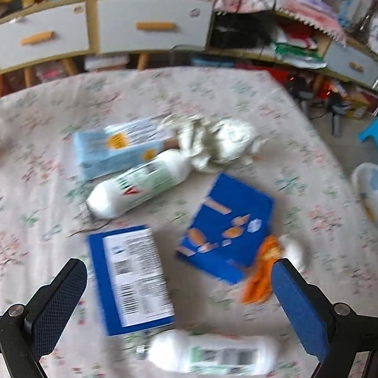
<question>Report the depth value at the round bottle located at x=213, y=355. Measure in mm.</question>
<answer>About 139 mm.</answer>
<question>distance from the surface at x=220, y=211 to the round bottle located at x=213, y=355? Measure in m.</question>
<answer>About 0.133 m.</answer>
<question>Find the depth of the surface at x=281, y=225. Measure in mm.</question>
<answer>About 248 mm.</answer>
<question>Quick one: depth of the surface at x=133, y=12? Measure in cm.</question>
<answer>About 54.0 cm.</answer>
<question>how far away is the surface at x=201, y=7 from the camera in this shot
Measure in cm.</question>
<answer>About 56.7 cm.</answer>
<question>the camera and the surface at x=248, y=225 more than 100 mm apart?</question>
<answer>Yes.</answer>
